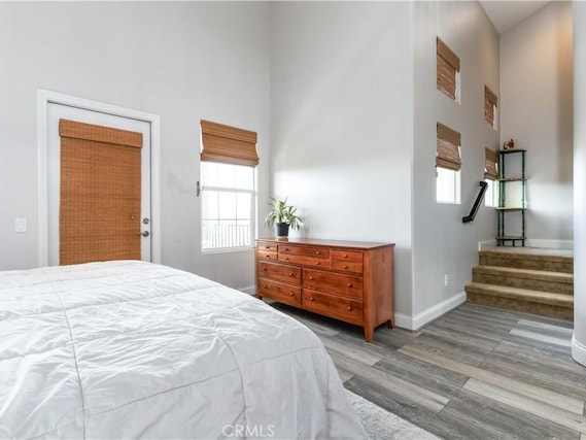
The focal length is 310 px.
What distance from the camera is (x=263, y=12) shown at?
4240mm

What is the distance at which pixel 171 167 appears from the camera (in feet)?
10.9

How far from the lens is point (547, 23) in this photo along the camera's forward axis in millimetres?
4891

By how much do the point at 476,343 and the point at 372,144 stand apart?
1997 mm

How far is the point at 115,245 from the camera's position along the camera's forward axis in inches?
117

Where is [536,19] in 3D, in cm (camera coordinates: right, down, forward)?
(382, -316, 498)

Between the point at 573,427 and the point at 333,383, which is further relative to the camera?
the point at 573,427

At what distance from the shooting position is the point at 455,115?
3725 mm

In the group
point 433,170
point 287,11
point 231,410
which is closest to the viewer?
point 231,410

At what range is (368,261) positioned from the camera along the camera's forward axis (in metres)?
2.62

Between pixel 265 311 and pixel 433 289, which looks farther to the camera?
pixel 433 289

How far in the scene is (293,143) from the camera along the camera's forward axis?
396cm

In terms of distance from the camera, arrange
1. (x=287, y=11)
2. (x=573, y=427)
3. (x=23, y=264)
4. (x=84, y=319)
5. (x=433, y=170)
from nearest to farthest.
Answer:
(x=84, y=319) → (x=573, y=427) → (x=23, y=264) → (x=433, y=170) → (x=287, y=11)

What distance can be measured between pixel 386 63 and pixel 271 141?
5.84 ft

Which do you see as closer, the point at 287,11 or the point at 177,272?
the point at 177,272

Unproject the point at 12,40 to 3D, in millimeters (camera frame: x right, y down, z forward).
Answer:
(-2226, -1424, 2448)

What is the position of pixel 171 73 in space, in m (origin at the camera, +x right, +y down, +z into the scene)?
(-1.31, -1.57, 3.34)

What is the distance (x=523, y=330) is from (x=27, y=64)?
4.89m

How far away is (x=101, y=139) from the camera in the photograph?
2.86 m

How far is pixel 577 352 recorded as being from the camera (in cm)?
231

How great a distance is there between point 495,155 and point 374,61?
3.18 m

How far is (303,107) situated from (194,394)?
11.8 feet

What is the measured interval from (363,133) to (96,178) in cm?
261
